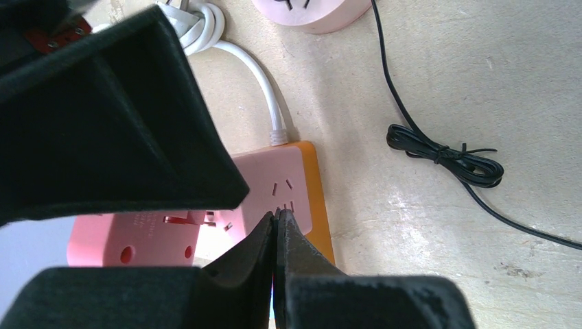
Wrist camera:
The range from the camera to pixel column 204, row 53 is 11 inches.
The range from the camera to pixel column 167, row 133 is 4 inches.
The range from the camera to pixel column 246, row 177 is 6 inches.
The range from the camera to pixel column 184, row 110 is 4 inches.
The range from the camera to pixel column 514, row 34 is 6 inches.
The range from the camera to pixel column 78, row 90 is 3 inches.
